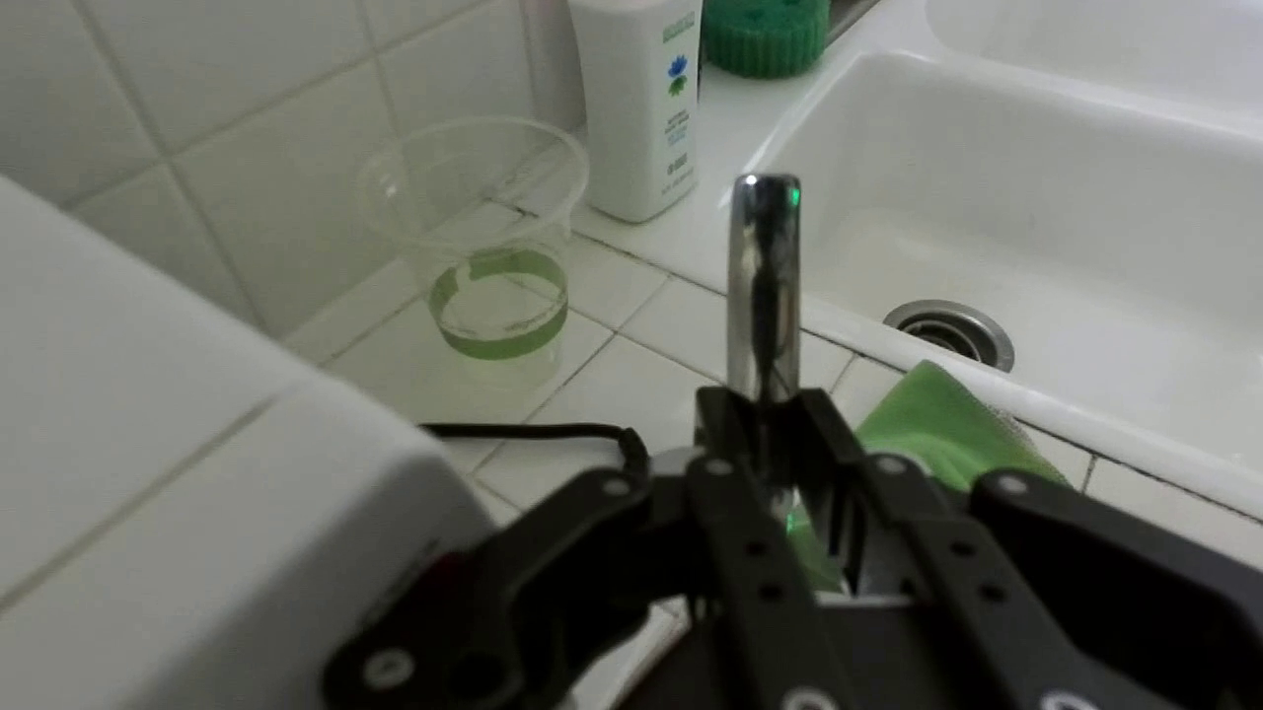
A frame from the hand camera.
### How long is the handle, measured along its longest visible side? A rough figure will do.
I'd say 2in.

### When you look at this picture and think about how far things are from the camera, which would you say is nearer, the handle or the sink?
The handle is closer.

